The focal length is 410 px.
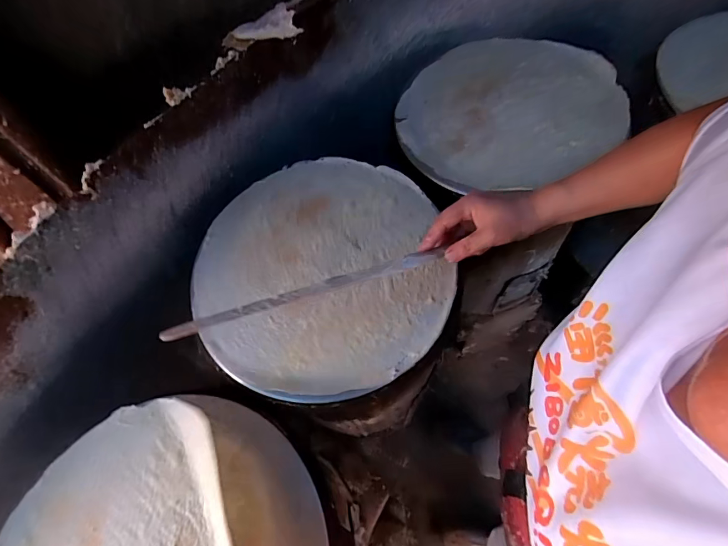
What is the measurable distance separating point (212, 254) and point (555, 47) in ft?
2.314

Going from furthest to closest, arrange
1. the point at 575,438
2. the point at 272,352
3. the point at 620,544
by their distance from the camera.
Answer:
1. the point at 272,352
2. the point at 575,438
3. the point at 620,544

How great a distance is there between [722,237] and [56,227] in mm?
667

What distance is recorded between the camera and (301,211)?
61.6 centimetres

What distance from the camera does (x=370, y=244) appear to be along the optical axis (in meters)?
0.587

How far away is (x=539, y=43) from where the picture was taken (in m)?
0.757

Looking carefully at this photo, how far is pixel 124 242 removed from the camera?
634mm

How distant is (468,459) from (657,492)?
112.8 cm

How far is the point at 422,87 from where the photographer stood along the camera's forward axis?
732mm

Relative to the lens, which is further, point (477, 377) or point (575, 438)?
point (477, 377)

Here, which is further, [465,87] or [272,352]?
[465,87]

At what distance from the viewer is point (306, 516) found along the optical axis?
45.3cm

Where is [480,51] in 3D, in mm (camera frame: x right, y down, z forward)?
(220, -419, 768)

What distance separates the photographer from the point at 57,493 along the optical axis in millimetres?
473

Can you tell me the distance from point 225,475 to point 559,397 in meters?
0.375

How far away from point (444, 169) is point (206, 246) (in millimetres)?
393

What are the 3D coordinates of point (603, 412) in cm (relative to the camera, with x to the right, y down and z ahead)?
(16.0, 9.3, 27.1)

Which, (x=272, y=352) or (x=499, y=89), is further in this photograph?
(x=499, y=89)

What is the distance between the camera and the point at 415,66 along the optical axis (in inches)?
35.50

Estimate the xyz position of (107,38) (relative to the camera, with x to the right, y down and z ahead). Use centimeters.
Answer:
(-63.2, -58.0, 100.3)

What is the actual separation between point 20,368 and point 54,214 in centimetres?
23.0

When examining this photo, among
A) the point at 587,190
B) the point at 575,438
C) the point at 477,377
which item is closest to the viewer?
the point at 575,438

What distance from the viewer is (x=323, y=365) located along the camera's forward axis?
516 mm
